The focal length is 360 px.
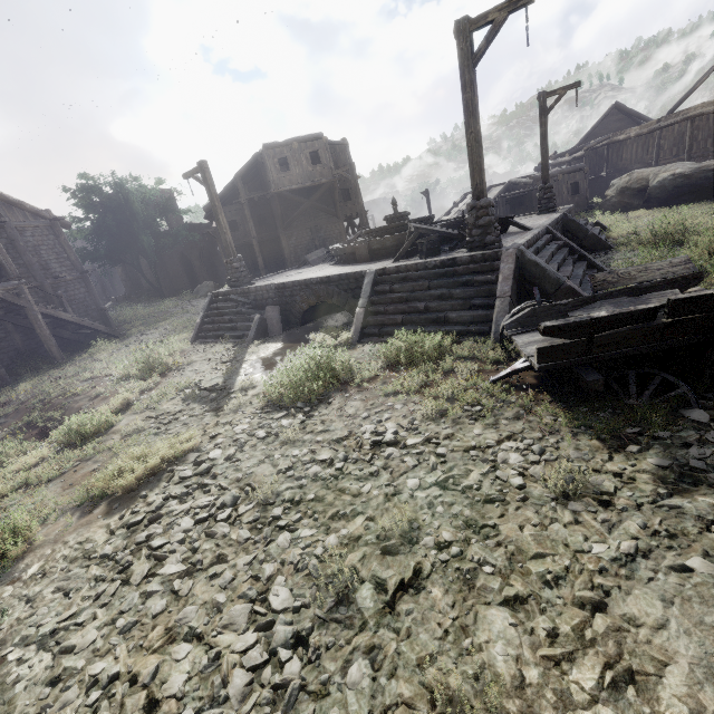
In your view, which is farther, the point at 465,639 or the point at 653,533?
the point at 653,533

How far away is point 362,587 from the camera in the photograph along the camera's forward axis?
2988 mm

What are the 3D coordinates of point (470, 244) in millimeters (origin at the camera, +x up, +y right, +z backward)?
(2809, 2837, -8945)

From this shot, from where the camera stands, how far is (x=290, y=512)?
4004 mm

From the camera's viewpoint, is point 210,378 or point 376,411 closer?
point 376,411

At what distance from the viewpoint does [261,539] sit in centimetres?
372

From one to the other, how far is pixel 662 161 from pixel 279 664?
39.6 metres

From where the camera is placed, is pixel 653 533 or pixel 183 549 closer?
pixel 653 533

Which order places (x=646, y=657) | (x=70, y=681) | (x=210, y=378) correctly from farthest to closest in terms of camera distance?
1. (x=210, y=378)
2. (x=70, y=681)
3. (x=646, y=657)

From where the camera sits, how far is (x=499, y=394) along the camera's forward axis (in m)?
5.24

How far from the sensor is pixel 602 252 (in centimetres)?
1288

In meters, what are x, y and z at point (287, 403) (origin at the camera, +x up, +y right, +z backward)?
(-0.85, -1.29, -6.58)

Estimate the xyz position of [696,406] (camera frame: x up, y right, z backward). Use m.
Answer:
(-0.58, 3.94, -4.14)

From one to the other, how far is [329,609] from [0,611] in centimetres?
349

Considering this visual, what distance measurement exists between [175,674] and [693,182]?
28.7 meters

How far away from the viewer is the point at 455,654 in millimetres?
2396

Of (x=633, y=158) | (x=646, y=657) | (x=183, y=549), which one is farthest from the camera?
(x=633, y=158)

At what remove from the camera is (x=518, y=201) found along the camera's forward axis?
27.8m

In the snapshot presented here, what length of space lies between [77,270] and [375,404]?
2211cm

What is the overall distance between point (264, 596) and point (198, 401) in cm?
567

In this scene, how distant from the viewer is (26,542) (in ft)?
14.9

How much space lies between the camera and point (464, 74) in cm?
781

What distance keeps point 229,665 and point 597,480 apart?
3558 mm
